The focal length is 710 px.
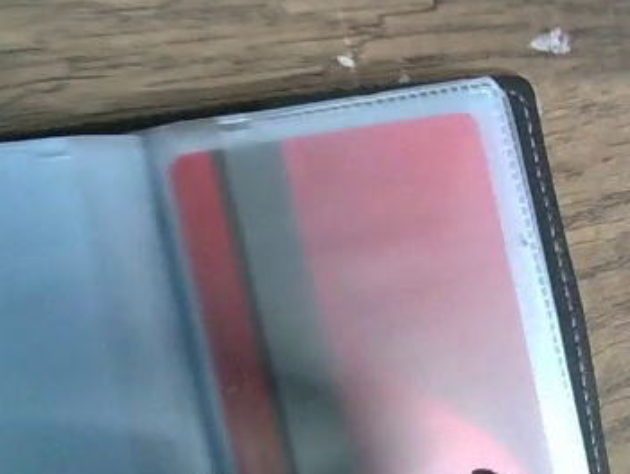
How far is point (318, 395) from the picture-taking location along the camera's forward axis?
0.107 meters

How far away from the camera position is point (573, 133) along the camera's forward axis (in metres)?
0.144

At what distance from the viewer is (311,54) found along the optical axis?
0.123m

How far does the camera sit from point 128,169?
0.100 metres

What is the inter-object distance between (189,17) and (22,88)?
0.028 meters

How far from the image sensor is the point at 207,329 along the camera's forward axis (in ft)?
0.335

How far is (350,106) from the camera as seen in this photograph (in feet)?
0.377

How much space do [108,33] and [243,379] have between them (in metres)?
0.056

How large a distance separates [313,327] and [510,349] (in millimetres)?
37

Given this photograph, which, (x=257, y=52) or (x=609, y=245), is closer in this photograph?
(x=257, y=52)

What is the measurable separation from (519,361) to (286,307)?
0.145 feet

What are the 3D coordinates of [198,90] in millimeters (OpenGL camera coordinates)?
(-19, 23, -114)

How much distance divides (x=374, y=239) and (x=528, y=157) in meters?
0.039

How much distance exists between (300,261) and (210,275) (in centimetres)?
1.4

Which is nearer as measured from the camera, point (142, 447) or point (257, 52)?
point (142, 447)

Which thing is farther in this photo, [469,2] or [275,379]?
[469,2]

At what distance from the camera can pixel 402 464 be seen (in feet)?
0.365

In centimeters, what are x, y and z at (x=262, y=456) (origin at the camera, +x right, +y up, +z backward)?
(-0.8, -3.2, -10.3)

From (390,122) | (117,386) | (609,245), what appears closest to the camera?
(117,386)

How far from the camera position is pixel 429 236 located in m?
0.117

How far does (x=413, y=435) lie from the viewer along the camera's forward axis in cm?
11.2

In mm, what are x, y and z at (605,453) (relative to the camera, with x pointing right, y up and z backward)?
(59, -44, -138)

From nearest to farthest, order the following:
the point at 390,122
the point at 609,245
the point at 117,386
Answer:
the point at 117,386
the point at 390,122
the point at 609,245
